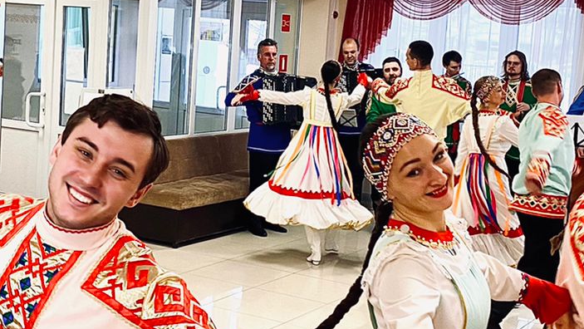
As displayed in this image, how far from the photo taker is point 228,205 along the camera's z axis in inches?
357

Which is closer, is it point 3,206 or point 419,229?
point 3,206

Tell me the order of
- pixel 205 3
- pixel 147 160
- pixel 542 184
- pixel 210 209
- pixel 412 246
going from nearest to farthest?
1. pixel 147 160
2. pixel 412 246
3. pixel 542 184
4. pixel 210 209
5. pixel 205 3

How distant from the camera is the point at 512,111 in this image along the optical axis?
8.35 m

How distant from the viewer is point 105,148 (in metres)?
1.91

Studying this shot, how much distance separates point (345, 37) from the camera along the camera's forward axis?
40.0ft

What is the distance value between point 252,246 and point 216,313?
92.3 inches

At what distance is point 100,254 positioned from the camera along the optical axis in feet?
6.18

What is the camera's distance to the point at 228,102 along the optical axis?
28.2 ft

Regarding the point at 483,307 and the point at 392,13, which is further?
the point at 392,13

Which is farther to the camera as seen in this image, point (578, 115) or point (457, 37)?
point (457, 37)

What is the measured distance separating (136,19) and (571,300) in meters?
7.48

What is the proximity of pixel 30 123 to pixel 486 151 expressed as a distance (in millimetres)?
4649

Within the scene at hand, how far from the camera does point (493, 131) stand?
22.4ft

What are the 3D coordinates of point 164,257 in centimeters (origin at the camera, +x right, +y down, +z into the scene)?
(-96, 70, 800)

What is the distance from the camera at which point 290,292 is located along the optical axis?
7149 millimetres

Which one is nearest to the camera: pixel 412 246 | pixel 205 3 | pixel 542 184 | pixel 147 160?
pixel 147 160

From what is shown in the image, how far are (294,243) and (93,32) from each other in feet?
8.83

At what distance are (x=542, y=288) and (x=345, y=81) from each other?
673 cm

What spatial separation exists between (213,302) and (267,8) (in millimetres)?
5534

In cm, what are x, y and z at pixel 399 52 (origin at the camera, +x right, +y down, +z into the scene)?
(120, -123, 1213)

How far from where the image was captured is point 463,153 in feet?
22.5

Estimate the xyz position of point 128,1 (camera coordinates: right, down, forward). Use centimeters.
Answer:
(-146, -145, 972)
